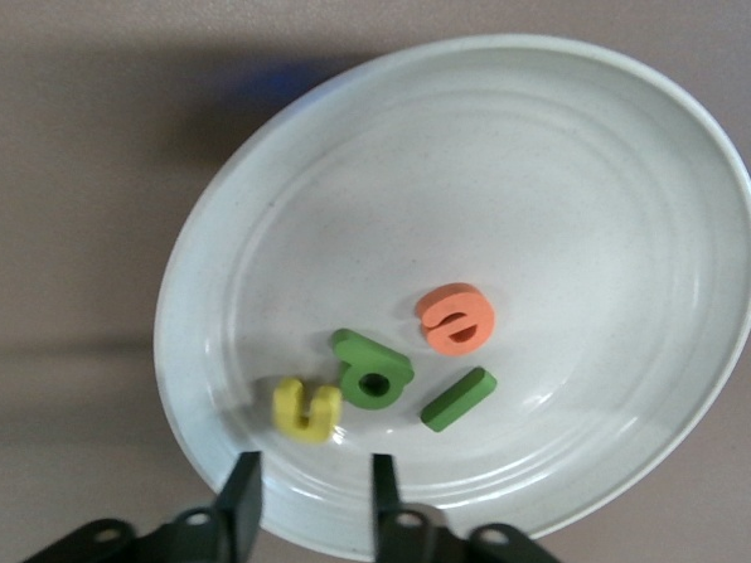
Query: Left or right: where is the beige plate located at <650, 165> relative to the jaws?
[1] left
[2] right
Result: 2
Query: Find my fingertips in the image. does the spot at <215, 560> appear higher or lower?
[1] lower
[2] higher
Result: 1
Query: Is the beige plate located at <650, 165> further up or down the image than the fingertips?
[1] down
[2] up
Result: 2
